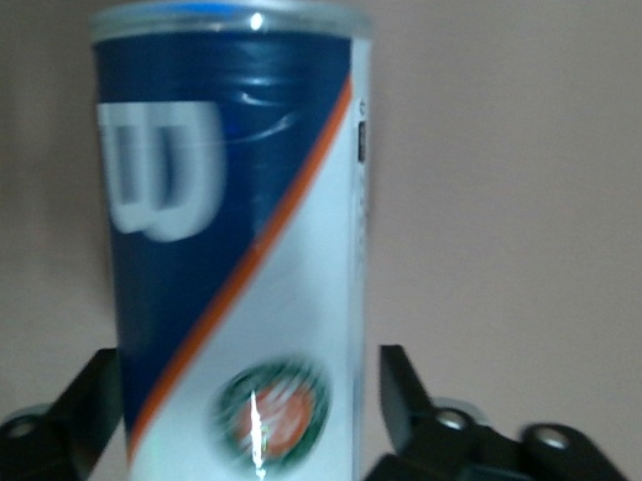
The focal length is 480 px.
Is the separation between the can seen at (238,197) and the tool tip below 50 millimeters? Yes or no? No.
